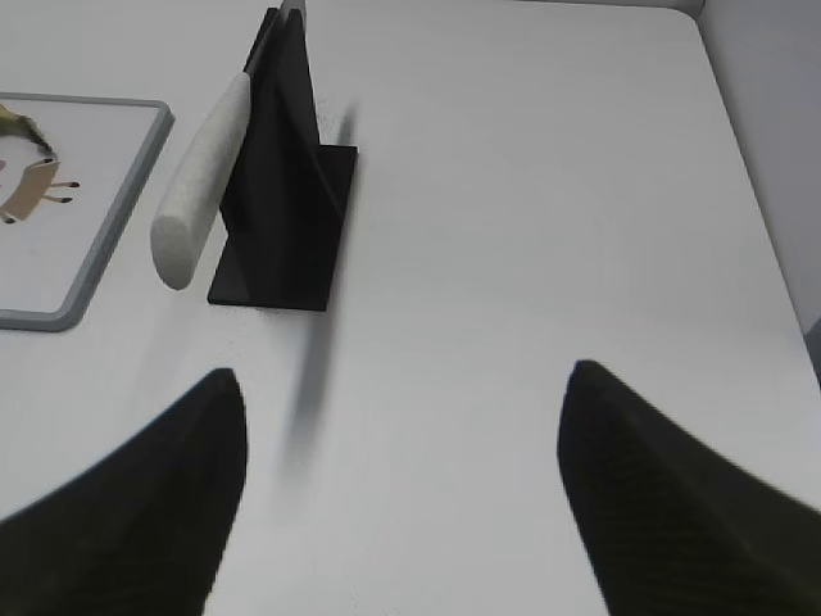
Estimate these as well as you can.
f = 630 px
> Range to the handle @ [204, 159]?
About 28.5 cm.
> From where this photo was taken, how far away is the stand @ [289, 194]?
About 40.6 cm.
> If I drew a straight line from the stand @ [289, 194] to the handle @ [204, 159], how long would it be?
About 12.2 cm.
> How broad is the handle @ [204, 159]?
About 2.3 cm.
